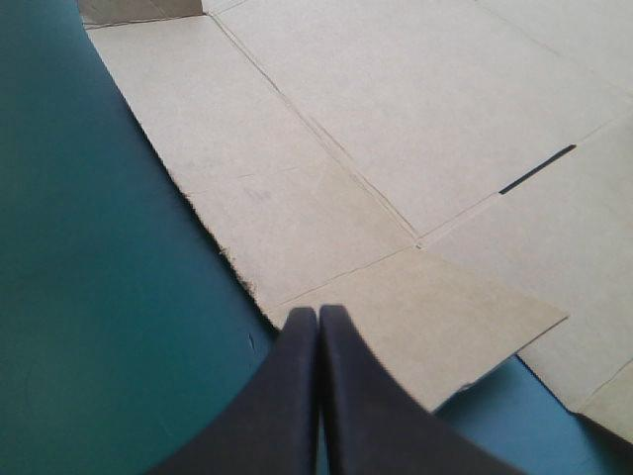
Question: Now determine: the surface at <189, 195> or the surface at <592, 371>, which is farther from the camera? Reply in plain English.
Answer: When the surface at <189, 195> and the surface at <592, 371> are compared by camera distance, the farther is the surface at <189, 195>.

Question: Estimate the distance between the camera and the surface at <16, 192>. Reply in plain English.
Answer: The photo places the surface at <16, 192> at a depth of 32.6 cm.

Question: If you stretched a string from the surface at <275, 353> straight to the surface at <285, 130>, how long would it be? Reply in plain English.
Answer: Taking depth into account, the surface at <275, 353> and the surface at <285, 130> are 25.3 cm apart.

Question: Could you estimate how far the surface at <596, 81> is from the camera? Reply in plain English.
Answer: The z-distance from the camera to the surface at <596, 81> is 32.9 cm.

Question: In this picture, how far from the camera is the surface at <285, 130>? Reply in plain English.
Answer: The scene depth at the surface at <285, 130> is 33.2 cm.

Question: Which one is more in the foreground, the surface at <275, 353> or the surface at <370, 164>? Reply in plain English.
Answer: Of the surface at <275, 353> and the surface at <370, 164>, nearest the camera position is the surface at <275, 353>.

